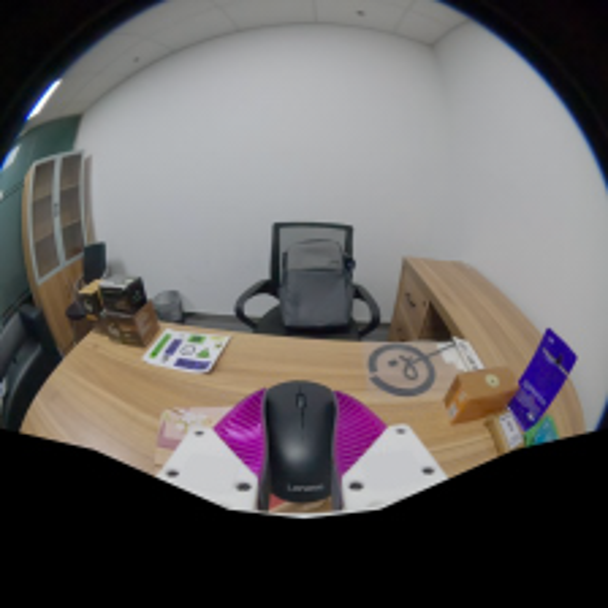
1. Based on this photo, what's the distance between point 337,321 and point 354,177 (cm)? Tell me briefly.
Point 337,321 and point 354,177 sit about 95.6 centimeters from each other.
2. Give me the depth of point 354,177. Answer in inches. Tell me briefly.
From the viewpoint of this photo, point 354,177 is 53.2 inches away.
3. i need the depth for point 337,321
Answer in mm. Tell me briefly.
From where the picture was taken, point 337,321 is about 1025 millimeters away.
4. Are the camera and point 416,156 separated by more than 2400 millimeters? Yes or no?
no
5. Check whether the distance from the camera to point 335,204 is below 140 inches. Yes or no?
yes
